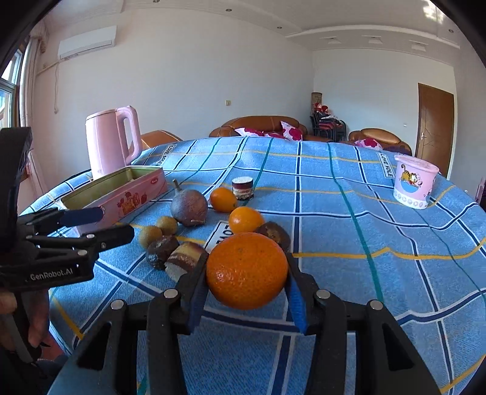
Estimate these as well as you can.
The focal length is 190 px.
Q1. The pink tin box @ (120, 192) is the target. Which way does the fruit @ (247, 268) have to move in the image to reach it, right or left?
A1. left

Q2. Is the fruit @ (247, 268) wider than 2.9 centimetres in width? (Y/N)
A2. Y

Q3. If the robot picked up the fruit @ (247, 268) and set it down at the pink tin box @ (120, 192), would the object move farther from the camera or closer to the camera?
A3. farther

Q4. With respect to the fruit @ (247, 268), does the pink tin box @ (120, 192) appear down or up in the frame?
A4. up

